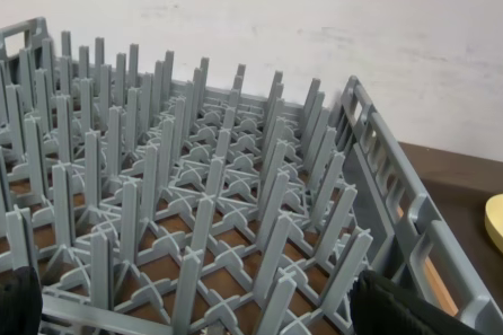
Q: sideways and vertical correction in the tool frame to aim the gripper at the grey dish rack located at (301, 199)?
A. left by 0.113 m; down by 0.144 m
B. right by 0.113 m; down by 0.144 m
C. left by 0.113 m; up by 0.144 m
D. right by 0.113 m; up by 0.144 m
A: B.
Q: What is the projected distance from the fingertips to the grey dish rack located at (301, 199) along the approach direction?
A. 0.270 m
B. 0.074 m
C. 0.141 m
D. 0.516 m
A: A.
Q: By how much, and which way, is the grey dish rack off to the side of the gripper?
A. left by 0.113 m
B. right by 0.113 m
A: B.
